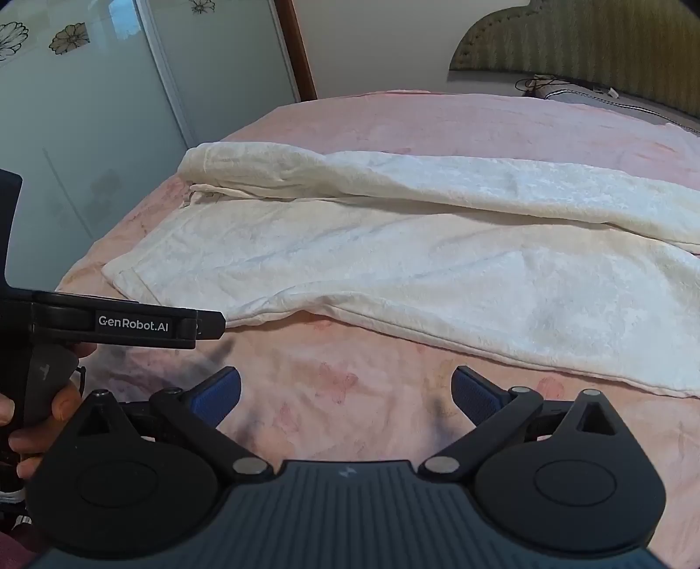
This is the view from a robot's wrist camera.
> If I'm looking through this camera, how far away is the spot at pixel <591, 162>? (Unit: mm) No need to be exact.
366 millimeters
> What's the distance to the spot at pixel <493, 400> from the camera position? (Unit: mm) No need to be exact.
94 millimeters
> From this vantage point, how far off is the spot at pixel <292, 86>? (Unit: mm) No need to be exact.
1532 millimeters
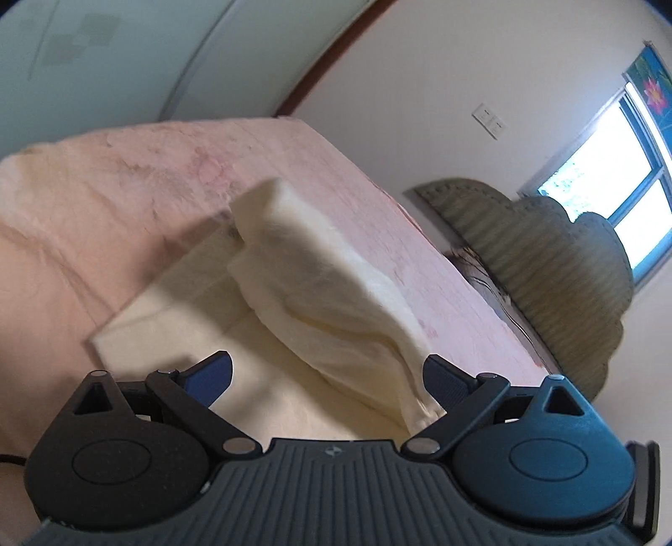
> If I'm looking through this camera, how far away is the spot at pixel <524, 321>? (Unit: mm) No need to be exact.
1619 millimeters
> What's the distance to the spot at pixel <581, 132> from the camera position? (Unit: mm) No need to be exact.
1177 millimeters
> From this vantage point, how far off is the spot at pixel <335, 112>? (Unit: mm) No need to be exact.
1493 millimeters
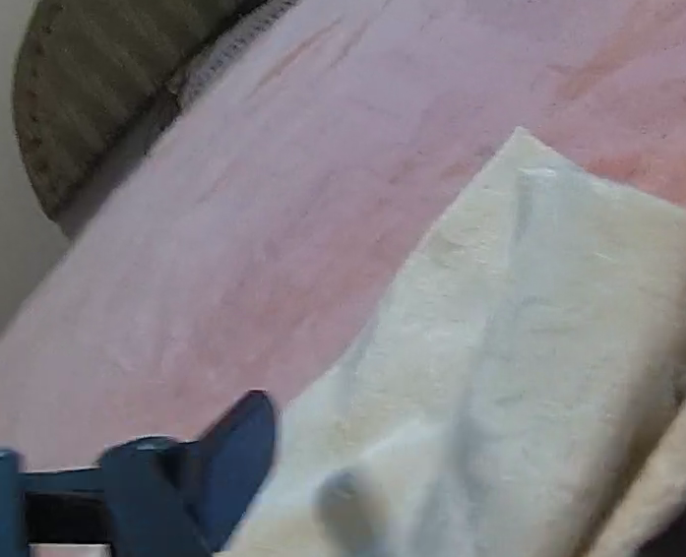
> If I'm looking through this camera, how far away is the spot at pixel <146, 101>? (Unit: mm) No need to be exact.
1463 millimeters
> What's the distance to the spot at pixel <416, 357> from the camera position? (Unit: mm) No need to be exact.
155 millimeters
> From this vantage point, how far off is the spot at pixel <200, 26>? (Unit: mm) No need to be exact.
1423 millimeters
